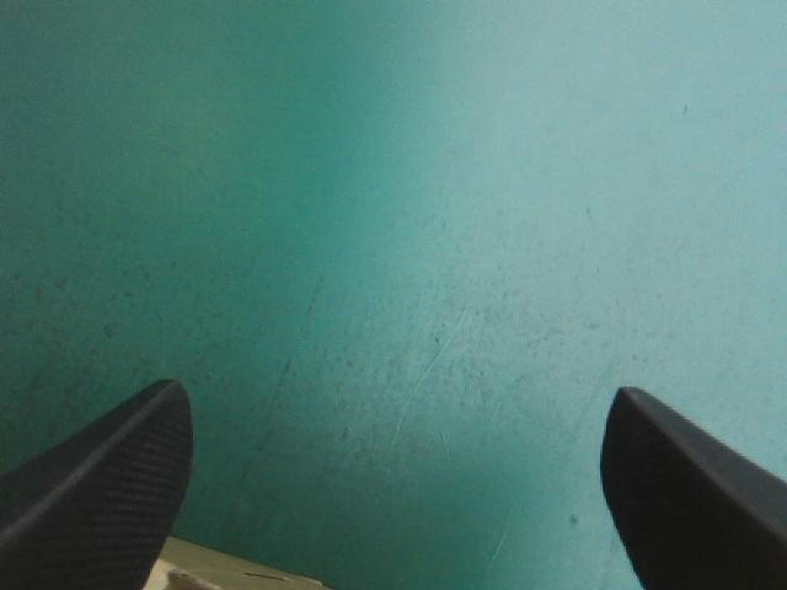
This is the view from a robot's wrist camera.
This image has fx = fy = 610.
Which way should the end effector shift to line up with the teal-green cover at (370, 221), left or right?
Hmm, left.
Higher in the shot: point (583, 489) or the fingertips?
The fingertips are higher in the shot.
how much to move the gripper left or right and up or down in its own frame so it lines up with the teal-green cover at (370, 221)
Move the gripper 1.5 centimetres to the left and 3.4 centimetres down.
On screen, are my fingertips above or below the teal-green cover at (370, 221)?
In the image, the fingertips are below the teal-green cover at (370, 221).
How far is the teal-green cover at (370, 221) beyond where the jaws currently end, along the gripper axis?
Approx. 26.0 centimetres.
